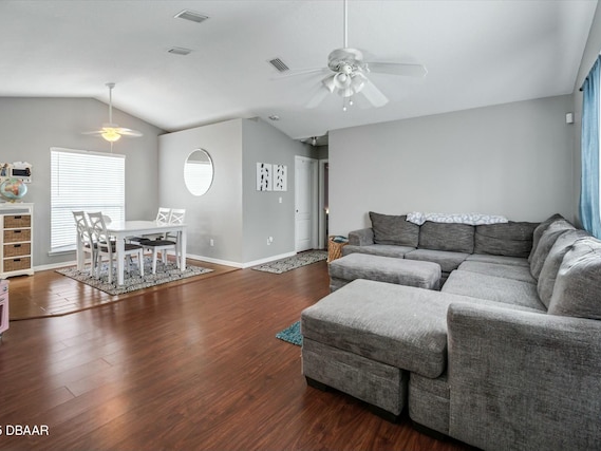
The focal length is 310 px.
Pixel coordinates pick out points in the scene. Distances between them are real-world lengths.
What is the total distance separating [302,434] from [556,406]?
1089mm

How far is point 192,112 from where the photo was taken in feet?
17.8

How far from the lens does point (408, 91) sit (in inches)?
160

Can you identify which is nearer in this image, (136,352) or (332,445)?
(332,445)

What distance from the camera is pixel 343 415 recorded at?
166 centimetres

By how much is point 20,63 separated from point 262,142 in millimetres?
3272

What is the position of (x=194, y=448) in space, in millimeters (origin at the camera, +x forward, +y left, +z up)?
(1438, 487, -1027)

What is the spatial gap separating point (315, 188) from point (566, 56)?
15.6 feet

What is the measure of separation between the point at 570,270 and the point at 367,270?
1.83 m

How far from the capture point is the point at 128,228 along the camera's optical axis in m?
4.15

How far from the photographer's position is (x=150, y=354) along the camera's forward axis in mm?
2328

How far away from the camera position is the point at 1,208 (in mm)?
4035

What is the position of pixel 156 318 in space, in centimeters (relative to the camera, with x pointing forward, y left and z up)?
(302, 139, -90)

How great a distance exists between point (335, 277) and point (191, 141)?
4.17 meters

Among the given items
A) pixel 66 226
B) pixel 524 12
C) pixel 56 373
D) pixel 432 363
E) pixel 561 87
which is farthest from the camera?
pixel 66 226

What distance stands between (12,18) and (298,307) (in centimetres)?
363

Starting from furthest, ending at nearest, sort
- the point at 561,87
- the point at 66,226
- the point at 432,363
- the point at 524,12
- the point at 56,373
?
1. the point at 66,226
2. the point at 561,87
3. the point at 524,12
4. the point at 56,373
5. the point at 432,363

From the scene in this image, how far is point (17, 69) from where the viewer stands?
11.8 ft

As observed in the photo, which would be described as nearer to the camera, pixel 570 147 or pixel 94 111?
pixel 570 147

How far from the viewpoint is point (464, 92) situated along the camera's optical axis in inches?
156

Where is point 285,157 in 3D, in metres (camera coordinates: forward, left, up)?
(6.20, 0.29, 1.35)

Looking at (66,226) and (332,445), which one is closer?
(332,445)

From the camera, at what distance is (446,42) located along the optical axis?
10.0 ft
